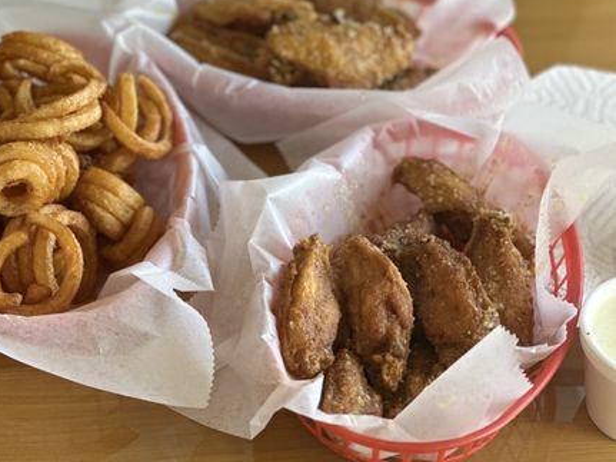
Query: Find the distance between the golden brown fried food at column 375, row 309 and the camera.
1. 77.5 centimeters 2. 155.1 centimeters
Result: 1
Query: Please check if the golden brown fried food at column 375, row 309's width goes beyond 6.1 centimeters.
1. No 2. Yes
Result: 1
